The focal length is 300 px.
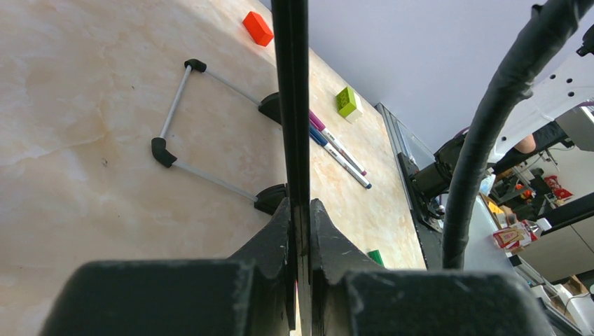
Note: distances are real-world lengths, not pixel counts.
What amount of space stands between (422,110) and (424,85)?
8.2cm

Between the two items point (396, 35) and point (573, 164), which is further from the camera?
point (573, 164)

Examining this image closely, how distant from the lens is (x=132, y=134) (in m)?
0.23

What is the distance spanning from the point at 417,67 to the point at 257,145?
0.63 m

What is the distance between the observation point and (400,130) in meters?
0.84

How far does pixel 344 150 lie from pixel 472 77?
561 mm

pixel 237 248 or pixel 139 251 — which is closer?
pixel 139 251

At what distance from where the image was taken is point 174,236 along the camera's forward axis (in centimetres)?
21.0

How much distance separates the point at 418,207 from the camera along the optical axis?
1.880ft

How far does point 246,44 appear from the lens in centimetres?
46.5

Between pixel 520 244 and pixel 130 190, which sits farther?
pixel 520 244

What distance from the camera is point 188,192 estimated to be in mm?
239

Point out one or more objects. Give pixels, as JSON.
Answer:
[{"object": "whiteboard", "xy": [291, 105]}]

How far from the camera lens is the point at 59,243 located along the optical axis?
0.531 ft

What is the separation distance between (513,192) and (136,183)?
14.076 ft

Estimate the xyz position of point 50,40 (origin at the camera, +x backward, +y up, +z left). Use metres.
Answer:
(-0.228, 0.097, 0.192)

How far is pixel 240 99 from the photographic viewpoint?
0.37 m

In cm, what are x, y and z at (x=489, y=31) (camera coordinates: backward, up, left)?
(-73.7, 33.6, -46.3)
